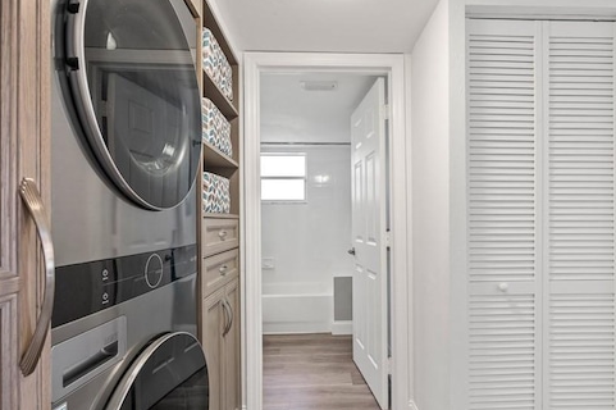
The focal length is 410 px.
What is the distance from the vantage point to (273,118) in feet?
12.8

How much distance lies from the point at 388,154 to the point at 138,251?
6.01ft

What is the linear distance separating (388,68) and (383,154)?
499 millimetres

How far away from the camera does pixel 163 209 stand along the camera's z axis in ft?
3.72

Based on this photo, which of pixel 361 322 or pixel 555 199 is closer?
pixel 555 199

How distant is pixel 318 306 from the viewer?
14.0 feet

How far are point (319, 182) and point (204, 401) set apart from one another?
357cm

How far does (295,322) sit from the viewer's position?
426cm

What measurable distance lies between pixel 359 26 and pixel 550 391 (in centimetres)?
192

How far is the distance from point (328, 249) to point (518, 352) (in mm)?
3161

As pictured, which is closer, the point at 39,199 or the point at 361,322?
the point at 39,199

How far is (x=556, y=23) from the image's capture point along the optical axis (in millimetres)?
1760

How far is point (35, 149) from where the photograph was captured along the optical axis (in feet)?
2.02

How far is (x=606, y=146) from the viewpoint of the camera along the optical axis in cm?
173

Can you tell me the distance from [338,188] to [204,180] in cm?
319

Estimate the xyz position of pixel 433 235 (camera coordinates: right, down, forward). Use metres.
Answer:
(0.59, 0.14, 1.86)

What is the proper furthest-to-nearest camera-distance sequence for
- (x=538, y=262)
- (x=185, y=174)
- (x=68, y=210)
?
(x=538, y=262)
(x=185, y=174)
(x=68, y=210)

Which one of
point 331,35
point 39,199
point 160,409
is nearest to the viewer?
point 39,199

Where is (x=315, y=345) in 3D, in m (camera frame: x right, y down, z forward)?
(0.08, 1.34, 3.81)

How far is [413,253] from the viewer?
227 centimetres

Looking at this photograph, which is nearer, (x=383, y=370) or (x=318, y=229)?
(x=383, y=370)

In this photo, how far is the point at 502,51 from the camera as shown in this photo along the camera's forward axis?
69.2 inches

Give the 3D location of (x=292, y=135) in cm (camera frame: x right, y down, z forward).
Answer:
(-16, -76, 451)
